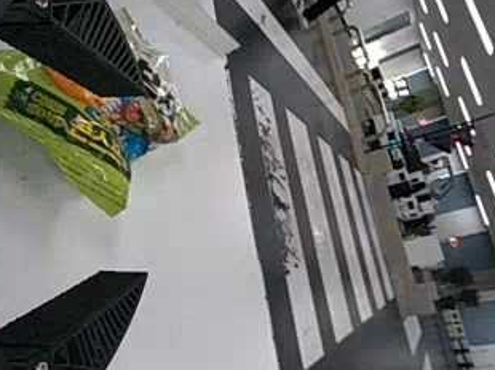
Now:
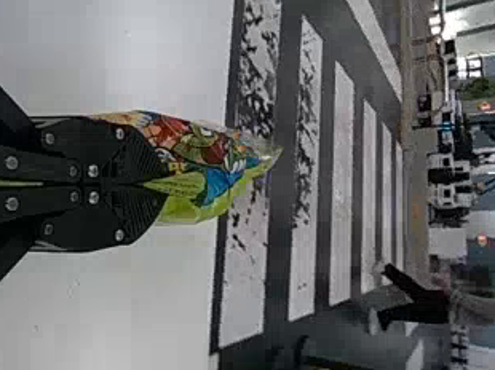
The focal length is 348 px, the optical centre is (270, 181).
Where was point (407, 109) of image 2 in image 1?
[356, 136]
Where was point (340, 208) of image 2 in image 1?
[322, 243]
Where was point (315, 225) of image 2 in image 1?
[305, 266]
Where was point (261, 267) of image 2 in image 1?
[266, 321]
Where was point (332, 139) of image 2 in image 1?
[300, 180]
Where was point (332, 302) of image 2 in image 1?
[338, 338]
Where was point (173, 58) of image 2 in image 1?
[202, 158]
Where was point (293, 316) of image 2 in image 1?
[307, 364]
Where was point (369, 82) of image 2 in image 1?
[318, 121]
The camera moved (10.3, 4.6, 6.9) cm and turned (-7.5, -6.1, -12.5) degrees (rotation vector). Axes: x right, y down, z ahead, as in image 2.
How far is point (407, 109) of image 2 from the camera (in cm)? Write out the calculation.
Same point in image 1: (356, 136)
Lens distortion: small
With the camera's turn undone = (356, 136) rotated by (7.5, 6.1, 12.5) degrees = (412, 112)
Disparity in x = 412 - 407 = 5 px, too small to triangulate
Estimated depth ≈ 619.5 cm
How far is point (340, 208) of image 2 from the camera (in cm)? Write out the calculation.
Same point in image 1: (322, 243)
Lens distortion: small
With the camera's turn undone = (322, 243) rotated by (7.5, 6.1, 12.5) degrees = (349, 212)
Disparity in x = 349 - 340 = 9 px, too small to triangulate
Estimated depth ≈ 323.5 cm
